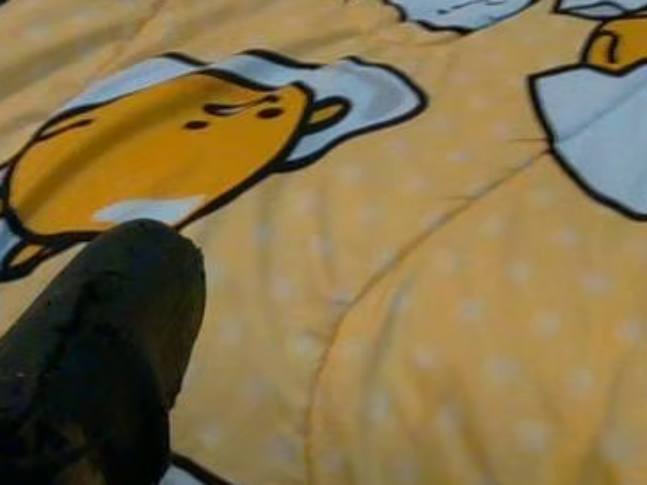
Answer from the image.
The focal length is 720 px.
<question>How far does the camera sit from the spot at pixel (617, 43)?</question>
<answer>The spot at pixel (617, 43) sits about 36.8 cm away.</answer>
<question>What's the straight distance from the spot at pixel (343, 473) over to the spot at pixel (212, 66)?</question>
<answer>The distance is about 22.5 cm.</answer>
<question>Relative to the camera, is the spot at pixel (242, 393) nearer than the spot at pixel (212, 66)?</question>
<answer>Yes.</answer>
